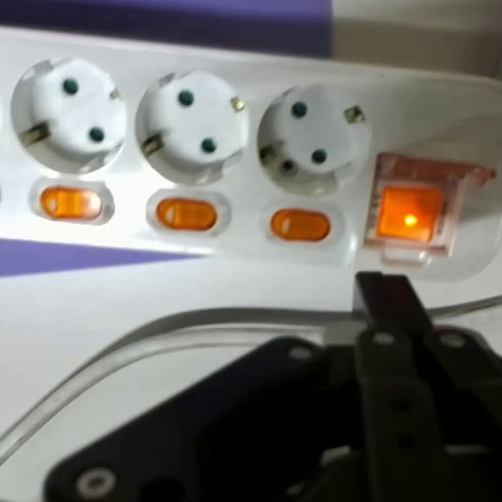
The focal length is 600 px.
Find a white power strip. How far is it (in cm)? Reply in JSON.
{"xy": [201, 152], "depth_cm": 22.9}
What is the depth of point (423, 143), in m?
0.212
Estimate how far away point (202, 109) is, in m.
0.224
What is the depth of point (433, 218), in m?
0.223
